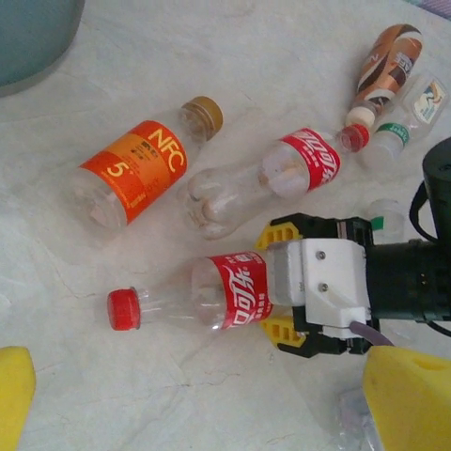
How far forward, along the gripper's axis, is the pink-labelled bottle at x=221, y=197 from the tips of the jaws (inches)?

8.8 inches

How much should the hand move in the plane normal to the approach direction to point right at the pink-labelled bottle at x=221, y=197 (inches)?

right: 0.8 inches, then down: 1.7 inches

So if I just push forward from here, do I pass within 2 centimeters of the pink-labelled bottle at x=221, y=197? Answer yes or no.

no

